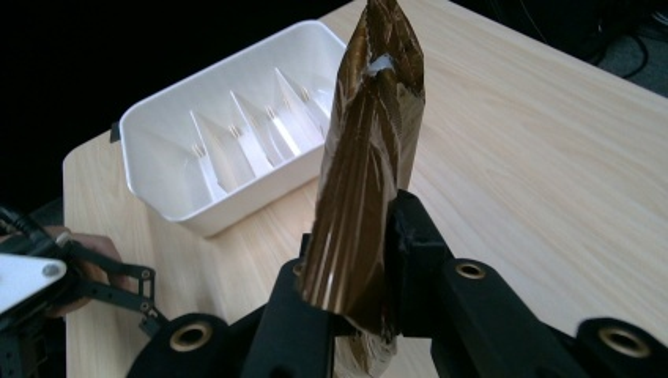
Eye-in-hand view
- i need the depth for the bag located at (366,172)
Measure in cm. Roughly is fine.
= 7
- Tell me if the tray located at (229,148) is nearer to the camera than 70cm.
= Yes
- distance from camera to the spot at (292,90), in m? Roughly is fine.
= 0.38
